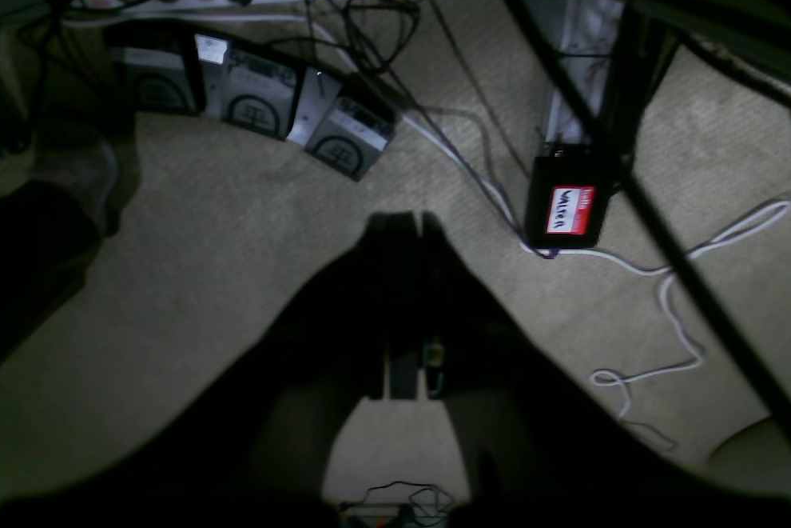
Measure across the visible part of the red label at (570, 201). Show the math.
Actual size: about 6.8 cm
Edge pixels: (565, 233), (574, 185)
Size in the image = sqrt((574 - 565)^2 + (233 - 185)^2) = 49 px
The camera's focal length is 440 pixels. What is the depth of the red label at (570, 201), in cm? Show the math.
Distance from the camera = focal length * actual size / size in the image = 440 * 6.8 / 49 = 61.1 cm
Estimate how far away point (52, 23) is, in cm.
51.2
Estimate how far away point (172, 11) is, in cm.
50.0
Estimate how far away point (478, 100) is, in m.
0.585
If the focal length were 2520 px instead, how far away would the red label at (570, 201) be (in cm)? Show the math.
Distance from the camera = focal length * actual size / size in the image = 2520 * 6.8 / 49 = 349.7 cm
